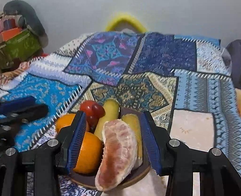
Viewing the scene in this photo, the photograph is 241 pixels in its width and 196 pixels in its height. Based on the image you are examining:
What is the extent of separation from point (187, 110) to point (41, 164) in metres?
0.306

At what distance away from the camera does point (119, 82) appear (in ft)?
1.340

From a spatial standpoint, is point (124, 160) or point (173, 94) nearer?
point (124, 160)

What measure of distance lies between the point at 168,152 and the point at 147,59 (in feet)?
1.302

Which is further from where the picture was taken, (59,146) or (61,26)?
(61,26)

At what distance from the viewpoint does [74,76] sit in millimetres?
423

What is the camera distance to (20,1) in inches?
38.75

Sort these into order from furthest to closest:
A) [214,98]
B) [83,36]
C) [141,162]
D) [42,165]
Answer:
[83,36] > [214,98] > [141,162] > [42,165]

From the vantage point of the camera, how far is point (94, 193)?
19.5cm

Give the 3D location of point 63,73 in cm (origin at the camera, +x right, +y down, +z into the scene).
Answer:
(-18.3, -7.7, 43.9)

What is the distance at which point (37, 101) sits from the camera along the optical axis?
343 mm

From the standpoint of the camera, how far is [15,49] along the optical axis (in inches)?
43.28

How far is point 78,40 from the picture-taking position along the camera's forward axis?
1.688 ft

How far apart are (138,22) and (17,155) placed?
50.13 inches

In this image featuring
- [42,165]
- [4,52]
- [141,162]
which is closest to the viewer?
[42,165]

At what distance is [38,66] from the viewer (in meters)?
0.465

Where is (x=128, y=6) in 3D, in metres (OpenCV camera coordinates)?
(0.074, -0.751, 1.045)

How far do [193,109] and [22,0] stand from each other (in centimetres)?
182.8

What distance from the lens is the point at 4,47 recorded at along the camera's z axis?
40.22 inches

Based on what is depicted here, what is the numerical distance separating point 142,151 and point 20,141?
26.6 centimetres

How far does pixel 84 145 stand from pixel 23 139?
0.644ft

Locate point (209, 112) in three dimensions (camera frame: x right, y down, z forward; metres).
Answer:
(0.200, 0.039, 0.288)
